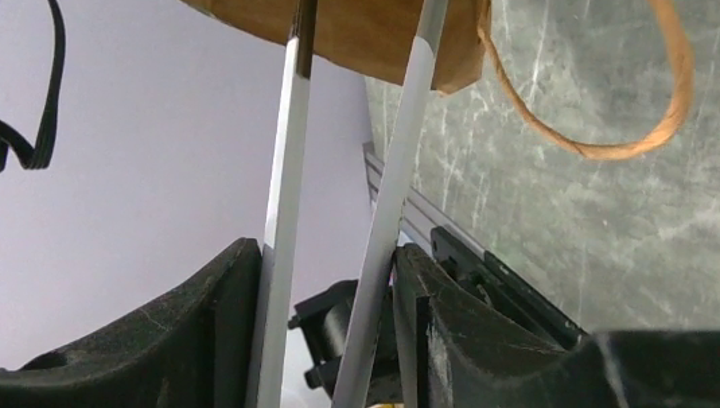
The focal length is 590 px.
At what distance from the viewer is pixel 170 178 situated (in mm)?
637

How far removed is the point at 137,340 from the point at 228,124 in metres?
0.575

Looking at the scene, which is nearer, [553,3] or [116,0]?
[553,3]

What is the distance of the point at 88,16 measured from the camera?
55.1cm

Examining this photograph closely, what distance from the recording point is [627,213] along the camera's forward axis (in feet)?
0.965

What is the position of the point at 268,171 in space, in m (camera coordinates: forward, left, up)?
(0.674, 0.106, 0.038)

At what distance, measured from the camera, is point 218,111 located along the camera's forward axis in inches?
24.72

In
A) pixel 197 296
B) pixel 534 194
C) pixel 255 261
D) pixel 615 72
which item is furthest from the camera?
pixel 534 194

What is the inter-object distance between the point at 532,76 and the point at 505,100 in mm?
38

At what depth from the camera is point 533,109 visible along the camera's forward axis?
34.7 cm

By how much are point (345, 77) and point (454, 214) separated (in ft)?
0.784

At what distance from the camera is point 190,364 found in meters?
0.084

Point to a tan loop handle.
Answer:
(680,63)

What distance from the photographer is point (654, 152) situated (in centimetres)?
26.5

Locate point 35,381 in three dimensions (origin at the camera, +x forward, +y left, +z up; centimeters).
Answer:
(4.7, 2.6, -1.4)

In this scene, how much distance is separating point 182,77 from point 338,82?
17.1 cm

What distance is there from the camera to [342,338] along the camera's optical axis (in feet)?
1.317

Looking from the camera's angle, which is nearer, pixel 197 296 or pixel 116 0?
pixel 197 296
